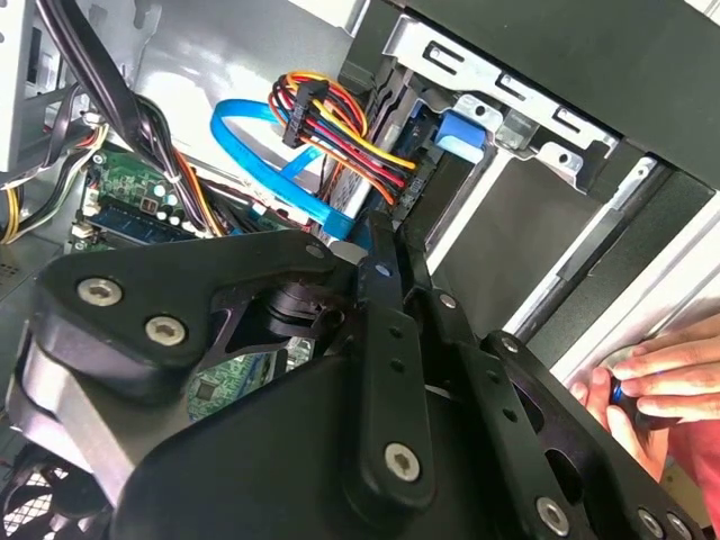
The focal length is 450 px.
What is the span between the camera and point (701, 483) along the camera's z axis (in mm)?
592

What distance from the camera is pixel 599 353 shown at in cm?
42.2

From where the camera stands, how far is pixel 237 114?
0.183 m

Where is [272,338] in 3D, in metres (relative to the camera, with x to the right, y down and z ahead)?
(-0.021, 0.017, 0.108)

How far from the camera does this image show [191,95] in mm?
295

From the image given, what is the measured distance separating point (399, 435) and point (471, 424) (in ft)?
0.075

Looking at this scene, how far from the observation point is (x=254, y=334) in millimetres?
106

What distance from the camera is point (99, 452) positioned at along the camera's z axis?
2.48 inches

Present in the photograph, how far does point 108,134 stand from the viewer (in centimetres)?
29.6

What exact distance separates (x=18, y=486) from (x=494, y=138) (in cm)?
39.3

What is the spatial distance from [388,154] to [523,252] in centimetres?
10.1

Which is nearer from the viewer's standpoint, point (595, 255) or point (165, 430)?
point (165, 430)

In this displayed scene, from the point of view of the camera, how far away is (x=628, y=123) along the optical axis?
138 mm

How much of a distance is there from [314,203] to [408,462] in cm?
10.9

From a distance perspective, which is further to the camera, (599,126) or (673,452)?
(673,452)

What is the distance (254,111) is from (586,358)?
38.6 centimetres

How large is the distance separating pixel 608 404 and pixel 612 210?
12.32 inches

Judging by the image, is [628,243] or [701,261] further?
[701,261]

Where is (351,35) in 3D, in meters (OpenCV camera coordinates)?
(-0.002, -0.068, 0.130)

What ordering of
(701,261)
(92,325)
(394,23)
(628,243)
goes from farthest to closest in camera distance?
1. (701,261)
2. (628,243)
3. (394,23)
4. (92,325)

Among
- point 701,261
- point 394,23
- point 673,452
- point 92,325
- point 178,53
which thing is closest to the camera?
point 92,325

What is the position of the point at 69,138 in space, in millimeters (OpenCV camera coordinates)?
(-165, -74, 252)

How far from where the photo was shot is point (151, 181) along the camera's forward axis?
307 mm
